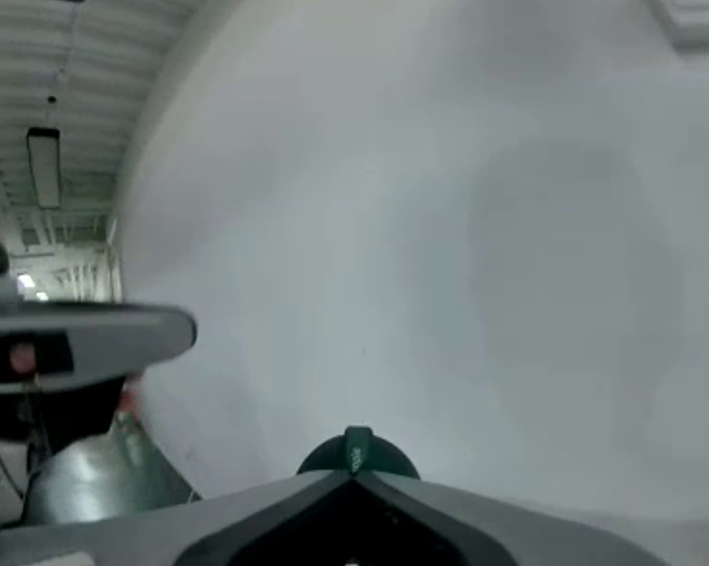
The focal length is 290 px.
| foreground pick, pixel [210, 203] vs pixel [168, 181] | pixel [210, 203] |
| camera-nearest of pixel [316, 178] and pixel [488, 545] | pixel [488, 545] |
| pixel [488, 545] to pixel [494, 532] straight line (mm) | 6 |
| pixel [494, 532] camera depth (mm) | 51 |
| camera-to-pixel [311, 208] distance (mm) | 506 |
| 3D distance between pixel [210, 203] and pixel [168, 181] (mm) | 481 |
